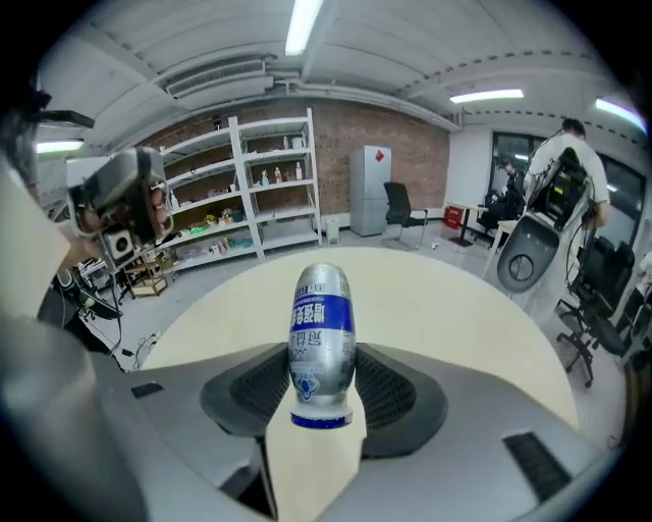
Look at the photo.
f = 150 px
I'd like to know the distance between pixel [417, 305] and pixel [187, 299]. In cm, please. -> 229 cm
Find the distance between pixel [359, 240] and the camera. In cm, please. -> 264 cm
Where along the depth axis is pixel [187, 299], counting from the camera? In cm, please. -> 154 cm
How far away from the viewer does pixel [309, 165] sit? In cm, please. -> 223 cm
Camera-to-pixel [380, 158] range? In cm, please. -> 207 cm
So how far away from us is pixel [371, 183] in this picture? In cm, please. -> 226 cm
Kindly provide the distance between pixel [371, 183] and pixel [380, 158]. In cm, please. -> 43 cm
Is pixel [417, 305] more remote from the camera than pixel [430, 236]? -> No
